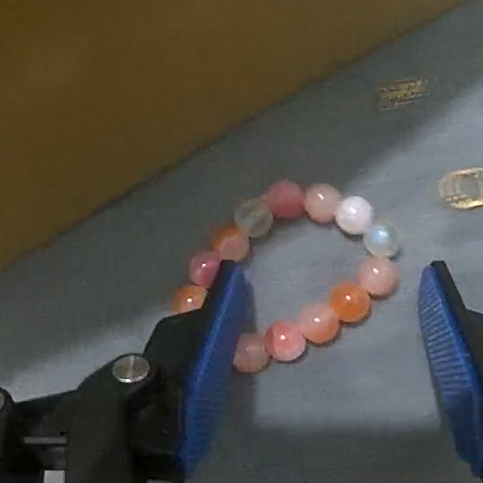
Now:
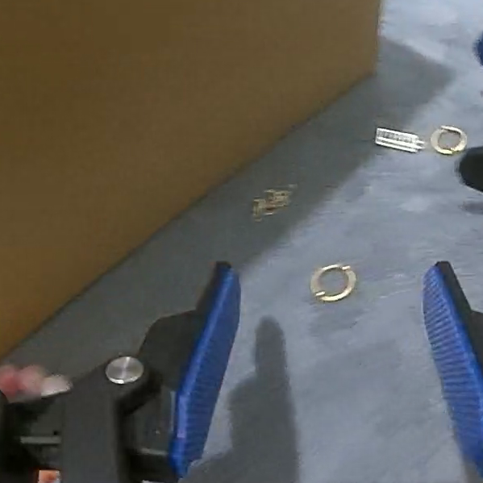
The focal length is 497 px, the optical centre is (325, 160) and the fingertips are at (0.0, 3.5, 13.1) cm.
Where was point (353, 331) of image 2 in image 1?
out of view
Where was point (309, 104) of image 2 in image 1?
[434, 4]
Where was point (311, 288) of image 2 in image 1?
[441, 192]
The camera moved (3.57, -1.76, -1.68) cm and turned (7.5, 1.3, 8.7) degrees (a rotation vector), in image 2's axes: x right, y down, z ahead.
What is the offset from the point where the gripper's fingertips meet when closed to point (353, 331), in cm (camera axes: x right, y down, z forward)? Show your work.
Same point in image 1: out of view, so can't triangulate
Estimated depth ≈ 14.0 cm
Right of the camera ≈ 0.8 cm
Down from the camera ≈ 5.1 cm
Offset = (right, down, depth) - fingertips = (0.8, 5.1, 14.0) - (0.0, 3.5, 13.1) = (0.8, 1.6, 0.9) cm
Is that point where the fingertips would close? maybe
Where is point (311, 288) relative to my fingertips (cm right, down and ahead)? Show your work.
Same point in image 1: (441, 192)
Lens distortion: small
With the camera's turn undone = (441, 192) rotated by (-7.5, -1.3, -8.7) degrees = (439, 240)
Disparity in x = 439 - 311 = 128 px
Pixels from centre = 439 - 325 = 114 px
Depth = (focal length * move right - pixels from centre * move ahead) / disparity = (497 * 3.57 - 114 * (-1.68)) / 128 = (1774.29 - (-191.52)) / 128 = 1965.81 / 128 = 15.4 cm
Right of the camera = (x - centre x) * depth / focal length = (311 - 325) * 15.4 / 497 = -0.4 cm
Down from the camera = (y - centre y) * depth / focal length = (288 - 160) * 15.4 / 497 = 4.0 cm
Offset = (right, down, depth) - fingertips = (-0.4, 4.0, 15.4) - (0.0, 3.5, 13.1) = (-0.4, 0.5, 2.3) cm
Is that point where the fingertips would close? no
